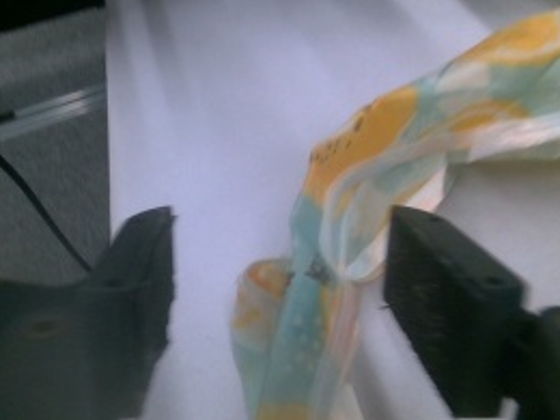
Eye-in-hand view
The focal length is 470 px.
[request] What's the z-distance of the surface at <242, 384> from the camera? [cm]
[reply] 13.6 centimetres
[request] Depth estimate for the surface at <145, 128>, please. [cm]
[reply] 20.1 centimetres
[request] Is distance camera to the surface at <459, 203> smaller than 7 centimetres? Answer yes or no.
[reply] no
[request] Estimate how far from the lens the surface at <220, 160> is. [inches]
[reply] 7.3 inches
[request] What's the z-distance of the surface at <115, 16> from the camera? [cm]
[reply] 25.3 centimetres
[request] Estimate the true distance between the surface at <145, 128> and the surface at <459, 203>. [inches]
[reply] 5.1 inches
